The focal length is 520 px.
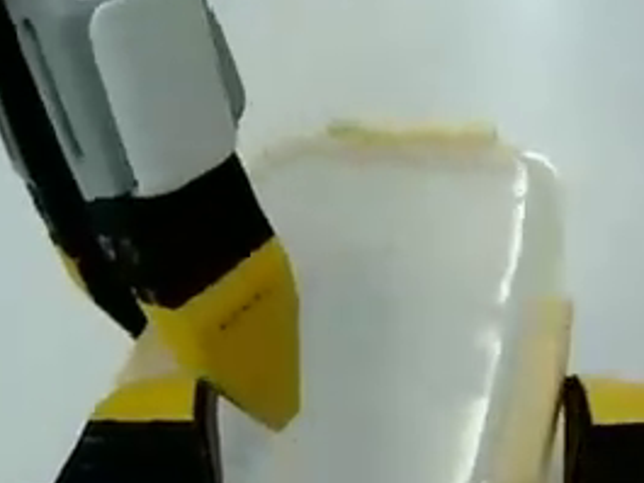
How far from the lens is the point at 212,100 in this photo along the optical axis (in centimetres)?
7.2

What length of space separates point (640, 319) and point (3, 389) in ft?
1.060

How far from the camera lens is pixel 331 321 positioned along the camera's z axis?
0.714ft

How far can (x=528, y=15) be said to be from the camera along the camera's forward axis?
0.299 meters

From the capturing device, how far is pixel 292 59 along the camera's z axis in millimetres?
343

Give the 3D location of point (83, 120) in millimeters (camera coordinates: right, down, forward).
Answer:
(-35, -16, 68)

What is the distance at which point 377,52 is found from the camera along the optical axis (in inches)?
12.61

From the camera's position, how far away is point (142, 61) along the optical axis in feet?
0.211

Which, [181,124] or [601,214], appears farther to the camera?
[601,214]

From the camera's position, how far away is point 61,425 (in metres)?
0.228

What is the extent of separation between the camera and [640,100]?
23.3 cm

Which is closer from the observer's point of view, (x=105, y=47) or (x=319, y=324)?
(x=105, y=47)

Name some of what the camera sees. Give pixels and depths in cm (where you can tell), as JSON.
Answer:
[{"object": "clear plastic container", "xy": [402, 287]}, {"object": "white table", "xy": [613, 42], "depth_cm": 26.3}]

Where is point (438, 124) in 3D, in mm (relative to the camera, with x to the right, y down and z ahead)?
(63, -62, 268)

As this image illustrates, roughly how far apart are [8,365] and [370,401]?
8.43 inches

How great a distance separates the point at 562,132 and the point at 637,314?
0.107 meters

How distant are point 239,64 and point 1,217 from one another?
224mm

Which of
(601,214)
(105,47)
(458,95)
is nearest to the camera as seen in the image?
(105,47)
